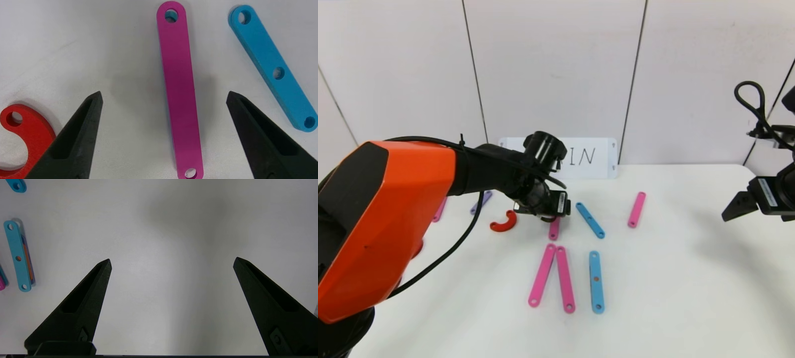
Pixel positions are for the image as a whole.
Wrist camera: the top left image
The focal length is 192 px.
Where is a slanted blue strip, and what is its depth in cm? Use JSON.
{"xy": [273, 66], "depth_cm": 14.7}
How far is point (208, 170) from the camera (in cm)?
15.6
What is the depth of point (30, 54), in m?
0.131
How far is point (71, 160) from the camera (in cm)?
7.3
